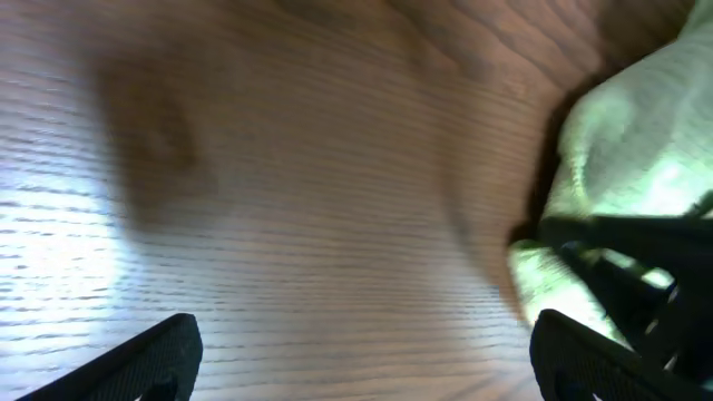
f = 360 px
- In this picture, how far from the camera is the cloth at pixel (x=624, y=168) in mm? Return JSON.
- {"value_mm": 208}
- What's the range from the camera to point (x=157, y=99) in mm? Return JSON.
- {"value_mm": 118}
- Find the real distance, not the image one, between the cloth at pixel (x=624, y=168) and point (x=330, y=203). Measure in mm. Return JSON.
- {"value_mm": 175}
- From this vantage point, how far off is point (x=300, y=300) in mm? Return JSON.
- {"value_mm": 167}
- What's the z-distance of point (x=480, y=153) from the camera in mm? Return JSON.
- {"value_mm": 187}
